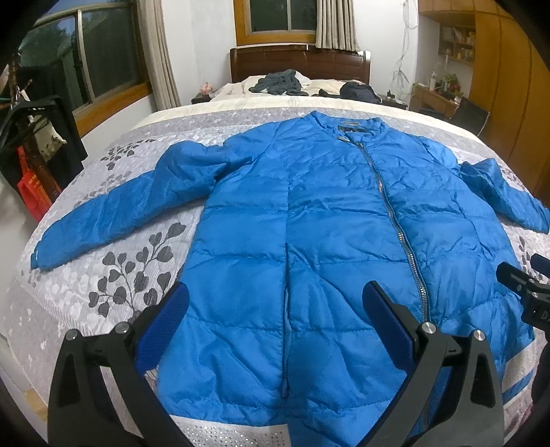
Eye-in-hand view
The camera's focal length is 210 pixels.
<question>Camera distance of the metal zipper at (391,215)?</question>
<answer>21.9 cm.</answer>
<question>What's the straight distance from the metal zipper at (391,215) over to the wooden headboard at (299,62)?</question>
<answer>281.5 cm.</answer>
<question>Which of the point at (342,112) and the point at (237,401) is at the front, depth-wise?</question>
<answer>The point at (237,401).</answer>
<question>How much is the distance from the point at (308,342) to the point at (109,175)?</question>
<answer>49.8 cm.</answer>
<question>I want to know how far the point at (148,350) is from the point at (321,198).</question>
<answer>21.9 cm.</answer>
<question>the depth at the wooden headboard at (299,62)?</question>
<answer>209.1 cm.</answer>
